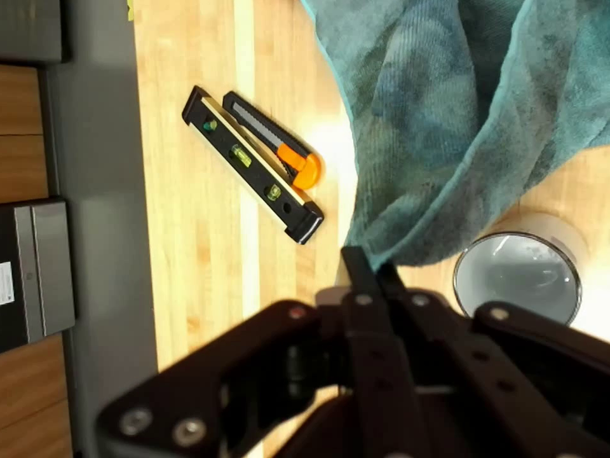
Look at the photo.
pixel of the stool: stool not found
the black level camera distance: 510 mm
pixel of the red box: not in view
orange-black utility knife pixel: [272, 136]
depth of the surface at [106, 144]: 2269 mm
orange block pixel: not found
